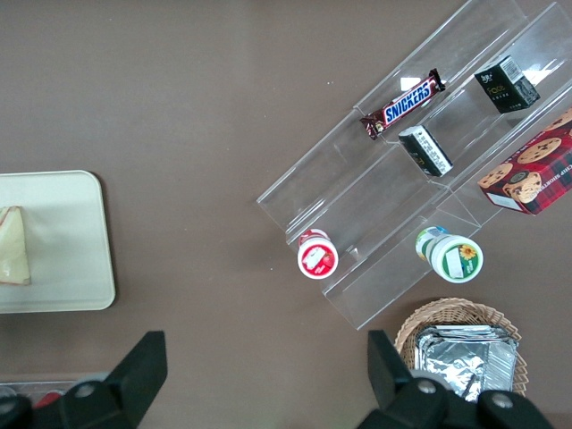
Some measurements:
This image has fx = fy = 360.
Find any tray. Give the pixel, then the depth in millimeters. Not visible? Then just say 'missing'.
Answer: (67, 241), 645 mm
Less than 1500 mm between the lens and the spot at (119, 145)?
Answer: Yes
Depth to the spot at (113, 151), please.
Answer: 618 mm
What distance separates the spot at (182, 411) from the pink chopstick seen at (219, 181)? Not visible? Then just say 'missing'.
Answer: missing
